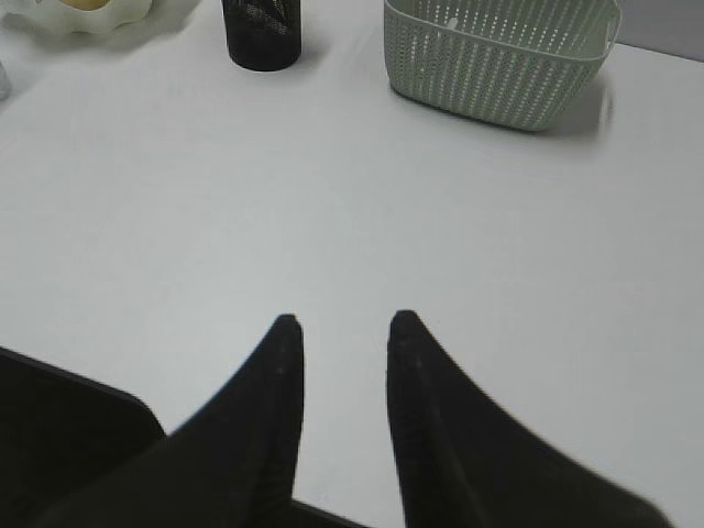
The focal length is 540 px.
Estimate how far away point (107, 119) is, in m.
0.486
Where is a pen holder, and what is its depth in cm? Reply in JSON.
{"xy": [262, 33], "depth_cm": 52.1}
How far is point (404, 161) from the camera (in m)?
0.484
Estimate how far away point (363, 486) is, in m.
0.317
